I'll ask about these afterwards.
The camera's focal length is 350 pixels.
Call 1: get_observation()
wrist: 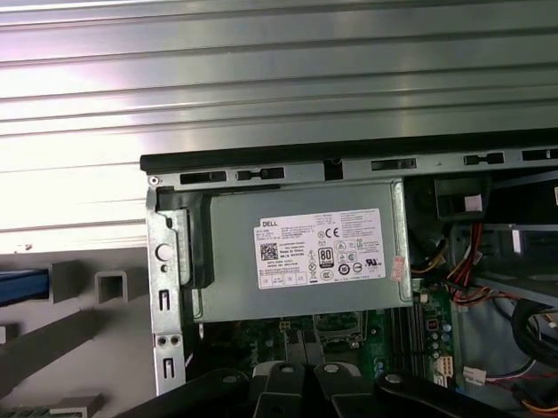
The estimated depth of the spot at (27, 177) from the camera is 37 cm.
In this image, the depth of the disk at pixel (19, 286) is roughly 29 cm.
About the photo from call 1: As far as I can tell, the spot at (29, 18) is 38 cm from the camera.
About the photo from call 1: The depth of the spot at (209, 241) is 21 cm.
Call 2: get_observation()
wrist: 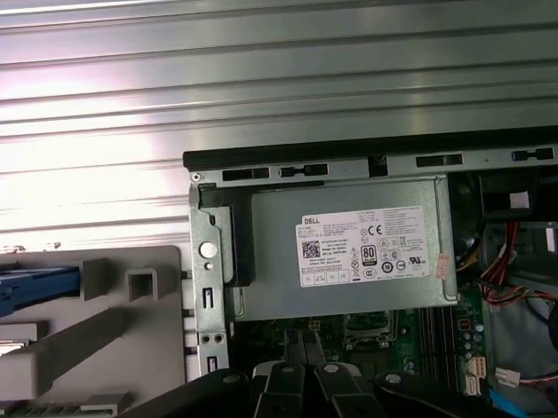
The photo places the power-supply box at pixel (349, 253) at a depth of 21 cm.
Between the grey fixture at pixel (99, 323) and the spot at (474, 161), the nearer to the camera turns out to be the spot at (474, 161).
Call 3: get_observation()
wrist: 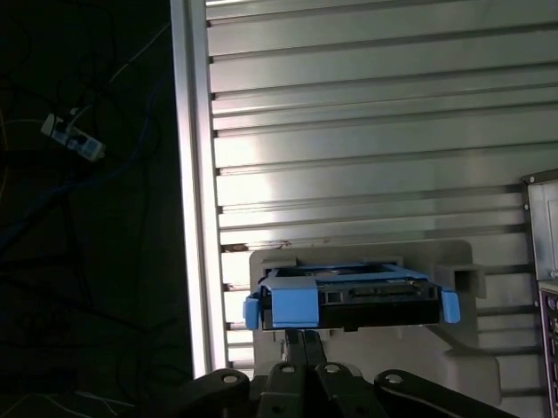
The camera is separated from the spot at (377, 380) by 11 cm.
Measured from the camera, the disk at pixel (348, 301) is 20 cm away.
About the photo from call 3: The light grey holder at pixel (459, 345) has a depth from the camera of 22 cm.
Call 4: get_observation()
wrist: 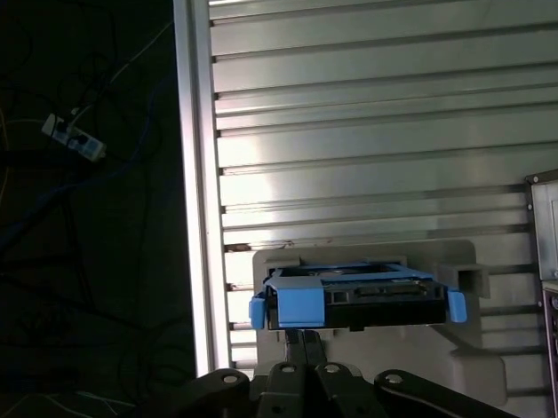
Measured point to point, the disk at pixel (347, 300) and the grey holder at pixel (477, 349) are 9 cm apart.
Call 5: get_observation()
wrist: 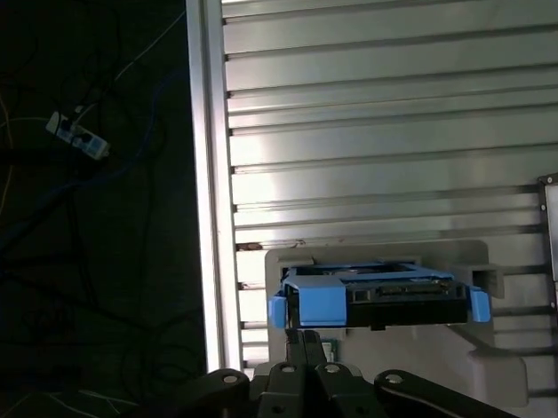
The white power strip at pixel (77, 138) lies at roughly 121 cm from the camera.
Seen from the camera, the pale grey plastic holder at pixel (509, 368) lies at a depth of 20 cm.
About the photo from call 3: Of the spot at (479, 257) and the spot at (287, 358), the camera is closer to the spot at (287, 358).
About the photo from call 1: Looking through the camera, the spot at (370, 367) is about 35 cm away.
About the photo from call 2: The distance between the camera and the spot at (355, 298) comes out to 21 cm.
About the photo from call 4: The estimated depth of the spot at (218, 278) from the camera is 36 cm.
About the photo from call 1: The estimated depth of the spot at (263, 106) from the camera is 38 cm.
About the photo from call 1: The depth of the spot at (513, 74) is 39 cm.
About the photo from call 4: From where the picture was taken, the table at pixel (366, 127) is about 36 cm away.
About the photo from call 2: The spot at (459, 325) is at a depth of 34 cm.
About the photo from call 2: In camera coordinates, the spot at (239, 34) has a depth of 38 cm.
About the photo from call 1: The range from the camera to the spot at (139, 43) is 38 cm.
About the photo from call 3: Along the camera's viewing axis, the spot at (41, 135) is 123 cm out.
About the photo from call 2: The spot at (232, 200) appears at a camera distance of 20 cm.
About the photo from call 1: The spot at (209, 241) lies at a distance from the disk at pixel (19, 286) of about 20 cm.
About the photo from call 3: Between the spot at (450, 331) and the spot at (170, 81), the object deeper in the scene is the spot at (170, 81).
